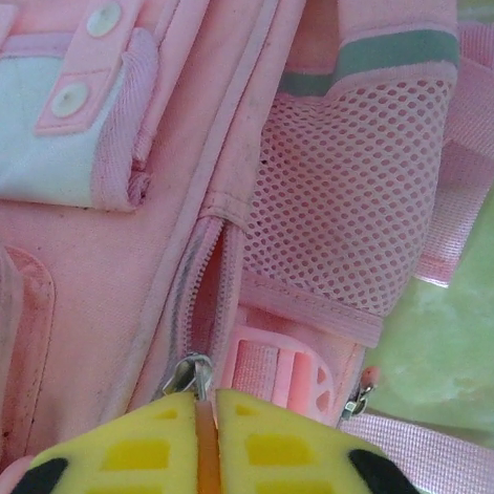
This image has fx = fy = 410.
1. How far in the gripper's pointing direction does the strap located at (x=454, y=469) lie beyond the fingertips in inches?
1.8 inches
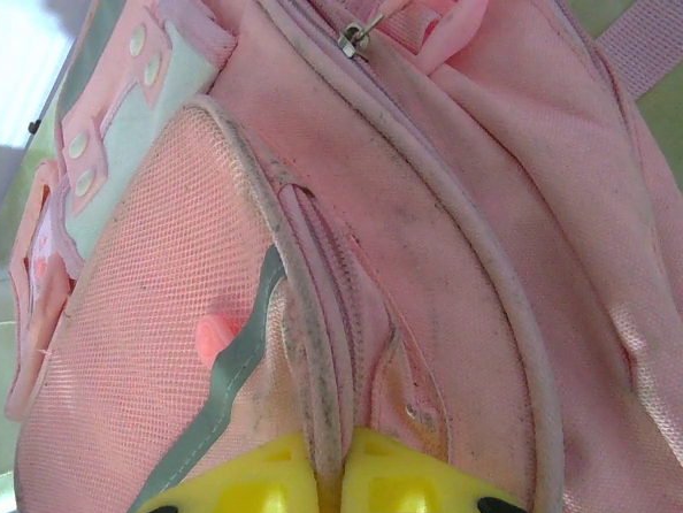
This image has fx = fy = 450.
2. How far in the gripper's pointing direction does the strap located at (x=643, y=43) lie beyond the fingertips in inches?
4.0 inches
